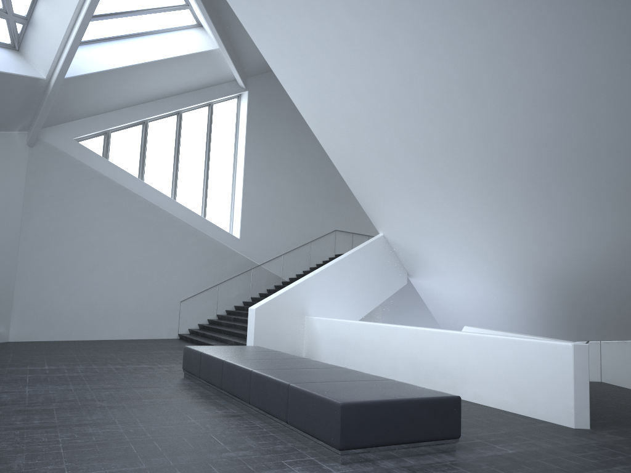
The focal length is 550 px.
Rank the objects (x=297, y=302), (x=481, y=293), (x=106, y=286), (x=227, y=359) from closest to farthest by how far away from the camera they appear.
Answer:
(x=227, y=359) < (x=297, y=302) < (x=481, y=293) < (x=106, y=286)

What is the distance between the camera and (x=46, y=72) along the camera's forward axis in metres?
14.2

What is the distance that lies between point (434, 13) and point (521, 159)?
286cm

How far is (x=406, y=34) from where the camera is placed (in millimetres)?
8897

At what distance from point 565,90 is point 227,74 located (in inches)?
594

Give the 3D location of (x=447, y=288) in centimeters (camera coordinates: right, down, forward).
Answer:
(411, 162, 1701)

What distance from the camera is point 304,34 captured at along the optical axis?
11.4 meters

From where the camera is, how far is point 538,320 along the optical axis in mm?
13808

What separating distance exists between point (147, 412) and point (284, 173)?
53.7 feet

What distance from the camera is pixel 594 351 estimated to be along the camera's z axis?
1238cm

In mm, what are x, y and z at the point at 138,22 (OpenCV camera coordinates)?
(-5338, -6474, 16522)

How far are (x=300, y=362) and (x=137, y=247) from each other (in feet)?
37.1

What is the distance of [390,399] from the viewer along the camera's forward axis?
5.41m

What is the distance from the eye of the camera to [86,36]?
15.6 meters

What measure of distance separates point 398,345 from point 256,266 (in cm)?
1137

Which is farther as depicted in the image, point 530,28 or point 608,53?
point 530,28

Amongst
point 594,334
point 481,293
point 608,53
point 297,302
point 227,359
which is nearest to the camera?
point 608,53

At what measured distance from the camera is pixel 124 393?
27.0 feet

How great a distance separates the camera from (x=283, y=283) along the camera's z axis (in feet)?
72.1

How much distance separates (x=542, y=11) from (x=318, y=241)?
57.3ft

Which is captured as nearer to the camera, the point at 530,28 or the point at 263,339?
the point at 530,28

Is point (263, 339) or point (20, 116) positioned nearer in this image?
point (263, 339)

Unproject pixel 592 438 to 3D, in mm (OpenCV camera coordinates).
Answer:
(3345, 2437, 6599)
